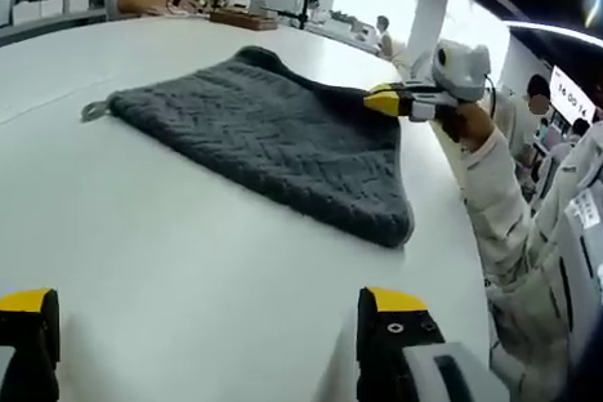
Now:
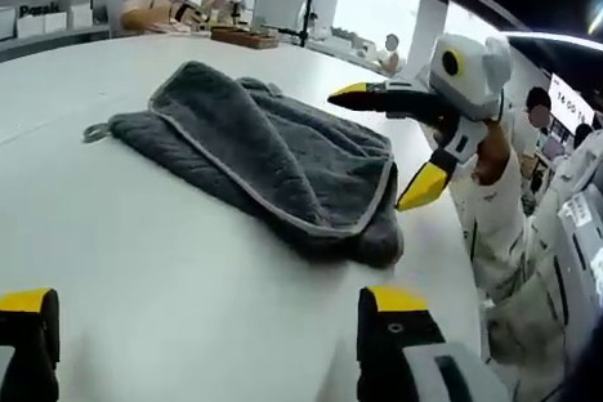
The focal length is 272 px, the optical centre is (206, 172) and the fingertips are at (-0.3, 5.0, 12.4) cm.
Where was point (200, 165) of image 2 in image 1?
[202, 141]
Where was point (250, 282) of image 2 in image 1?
[254, 265]
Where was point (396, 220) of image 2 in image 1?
[406, 196]
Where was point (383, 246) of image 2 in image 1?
[394, 223]
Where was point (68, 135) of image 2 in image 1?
[66, 115]
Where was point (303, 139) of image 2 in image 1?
[308, 118]
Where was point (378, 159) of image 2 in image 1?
[385, 138]
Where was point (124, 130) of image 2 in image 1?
[123, 107]
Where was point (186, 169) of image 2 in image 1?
[188, 145]
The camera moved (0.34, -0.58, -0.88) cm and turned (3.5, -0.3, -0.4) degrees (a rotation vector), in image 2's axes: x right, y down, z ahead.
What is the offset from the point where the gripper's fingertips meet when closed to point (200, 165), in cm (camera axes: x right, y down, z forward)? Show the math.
In image 1: (202, 141)
Lens distortion: small
Without the rotation = (202, 141) rotated by (-3.5, 0.3, 0.4) degrees = (204, 158)
Parallax in y = 158 - 165 = -7 px, too small to triangulate
Estimated depth ≈ 26.0 cm
Right of the camera = (x - centre x) × depth / focal length = (200 - 206) × 26.0 / 272 = -0.6 cm
Down from the camera = (y - centre y) × depth / focal length = (165 - 172) × 26.0 / 272 = -0.7 cm
From the fingertips = (right, down, depth) - fingertips = (-0.6, -0.7, 26.0) - (-0.3, 5.0, 12.4) = (-0.3, -5.7, 13.6) cm
Between the fingers? no
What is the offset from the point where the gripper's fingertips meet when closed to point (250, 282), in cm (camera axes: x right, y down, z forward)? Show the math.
In image 1: (254, 265)
Lens distortion: small
Without the rotation = (254, 265) rotated by (-3.5, 0.3, 0.4) degrees = (256, 284)
Parallax in x = 256 - 250 = 6 px, too small to triangulate
Estimated depth ≈ 16.7 cm
Right of the camera ≈ 2.9 cm
Down from the camera ≈ 7.3 cm
From the fingertips = (right, down, depth) - fingertips = (2.9, 7.3, 16.7) - (-0.3, 5.0, 12.4) = (3.2, 2.3, 4.3) cm
Between the fingers? no
